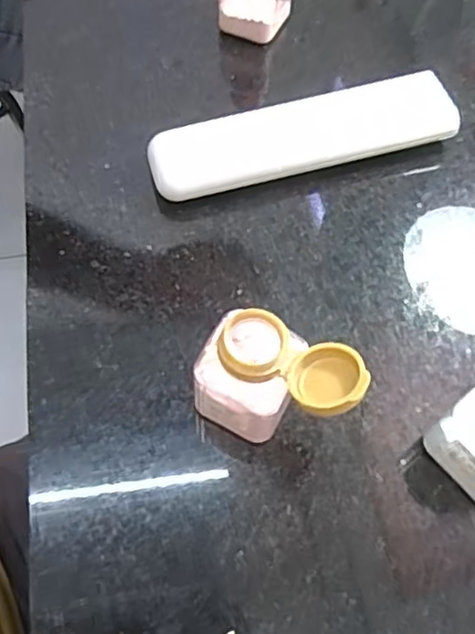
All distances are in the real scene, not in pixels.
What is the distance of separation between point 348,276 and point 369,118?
0.101m

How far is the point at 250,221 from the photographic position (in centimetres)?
36.2

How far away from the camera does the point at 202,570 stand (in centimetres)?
27.7

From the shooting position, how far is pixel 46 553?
27.6 centimetres

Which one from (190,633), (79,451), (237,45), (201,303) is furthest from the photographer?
(237,45)

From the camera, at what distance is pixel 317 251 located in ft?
1.162

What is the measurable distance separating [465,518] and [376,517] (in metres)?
0.039

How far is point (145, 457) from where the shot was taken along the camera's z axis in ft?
0.984

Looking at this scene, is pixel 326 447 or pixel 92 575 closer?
pixel 92 575

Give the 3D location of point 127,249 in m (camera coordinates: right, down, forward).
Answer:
(-0.065, -0.040, 0.352)

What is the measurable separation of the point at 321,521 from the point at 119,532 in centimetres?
9.2

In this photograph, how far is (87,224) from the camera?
1.171ft

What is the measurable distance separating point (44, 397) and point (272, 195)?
177mm

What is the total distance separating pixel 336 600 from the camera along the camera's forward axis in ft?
0.907

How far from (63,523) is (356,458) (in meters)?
0.139

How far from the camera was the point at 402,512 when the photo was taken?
294 millimetres

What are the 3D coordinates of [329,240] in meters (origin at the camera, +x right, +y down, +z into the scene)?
(0.049, -0.044, 0.358)

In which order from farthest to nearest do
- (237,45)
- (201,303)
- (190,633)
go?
(237,45) → (201,303) → (190,633)

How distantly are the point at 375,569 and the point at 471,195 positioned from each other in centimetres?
21.8

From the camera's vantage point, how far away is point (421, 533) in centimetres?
29.1

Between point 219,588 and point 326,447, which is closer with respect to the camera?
point 219,588

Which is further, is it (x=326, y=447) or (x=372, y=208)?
(x=372, y=208)

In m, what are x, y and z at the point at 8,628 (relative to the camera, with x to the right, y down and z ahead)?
(-0.167, 0.223, 0.441)
